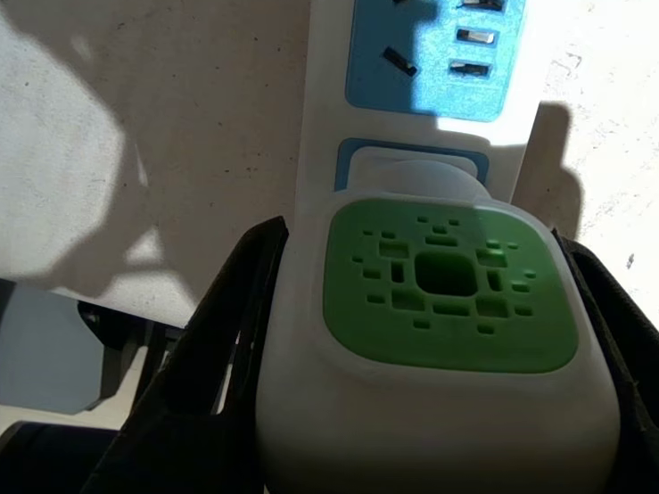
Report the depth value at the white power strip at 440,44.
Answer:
Maybe 4.5 in.
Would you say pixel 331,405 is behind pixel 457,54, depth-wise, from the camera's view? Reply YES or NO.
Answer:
NO.
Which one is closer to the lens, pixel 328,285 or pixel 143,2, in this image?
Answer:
Should be pixel 328,285.
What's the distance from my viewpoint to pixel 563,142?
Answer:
Approximately 6.5 in.
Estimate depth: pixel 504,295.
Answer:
Roughly 3.2 in.
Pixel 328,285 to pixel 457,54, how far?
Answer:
About 2.4 in apart.
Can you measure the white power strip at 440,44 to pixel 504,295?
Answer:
My estimate is 2.2 in.
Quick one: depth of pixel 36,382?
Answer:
Depth: 37.9 in.
